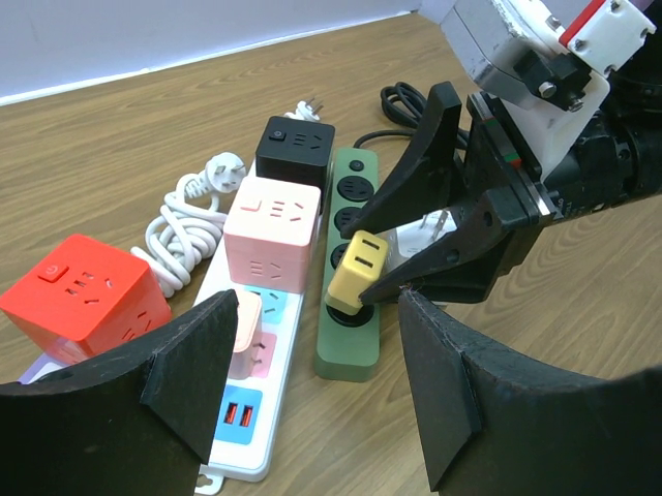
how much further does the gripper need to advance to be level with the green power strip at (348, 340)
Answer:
54 mm.
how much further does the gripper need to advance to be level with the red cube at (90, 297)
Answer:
41 mm.
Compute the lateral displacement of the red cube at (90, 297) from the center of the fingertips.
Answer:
130 mm left.
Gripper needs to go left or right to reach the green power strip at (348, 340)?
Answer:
Right.
